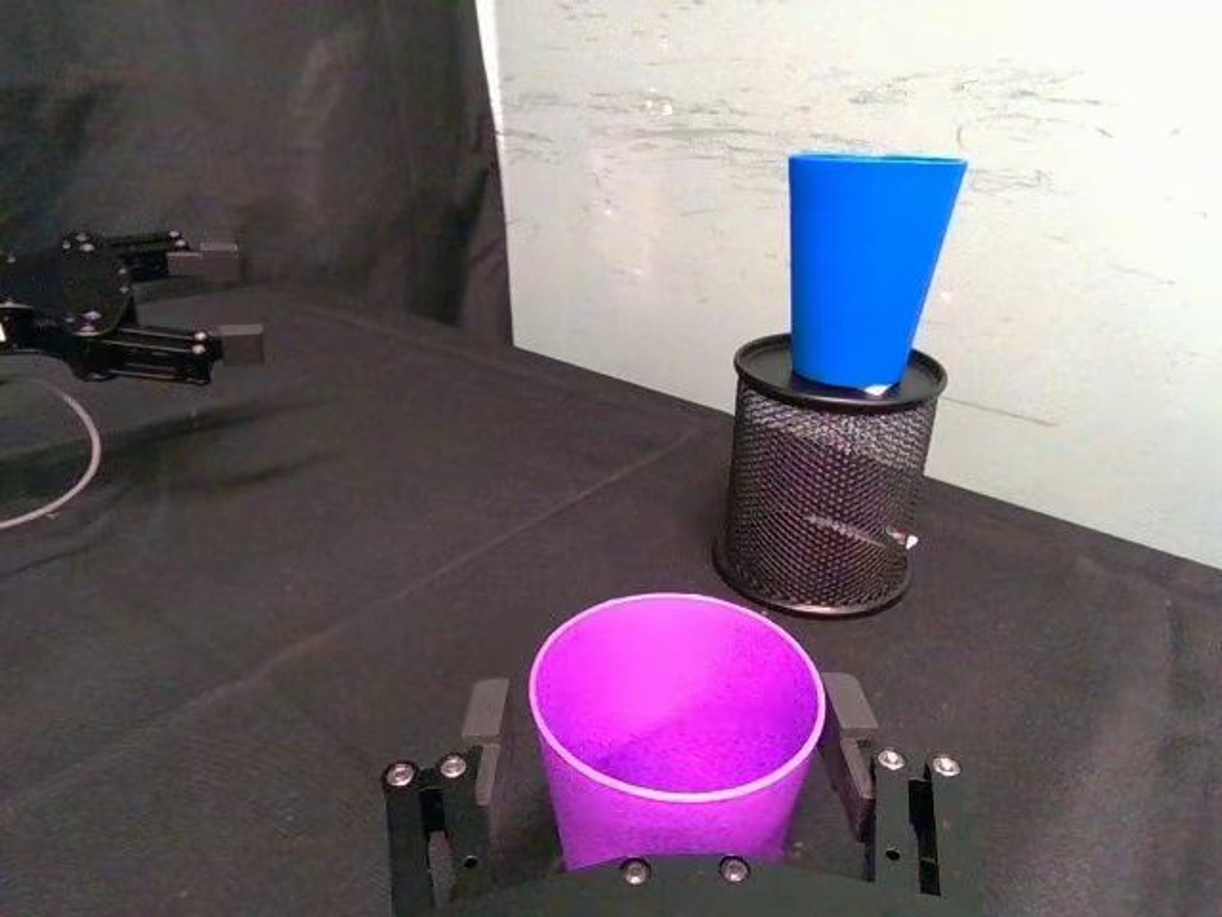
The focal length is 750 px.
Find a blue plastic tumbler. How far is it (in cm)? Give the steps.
Location: (873, 266)
Edges: (878, 155), (878, 388)
Span in the image = 388 - 155 = 233 px
Real span ≈ 8.6 cm
Depth = focal length · real span / span in the image = 750 · 8.6 / 233 = 27.7 cm
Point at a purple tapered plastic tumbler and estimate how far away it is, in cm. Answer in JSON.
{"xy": [678, 763], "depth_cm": 20.7}
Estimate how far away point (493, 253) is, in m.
1.043
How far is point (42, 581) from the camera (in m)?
0.334
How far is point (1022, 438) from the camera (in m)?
0.651
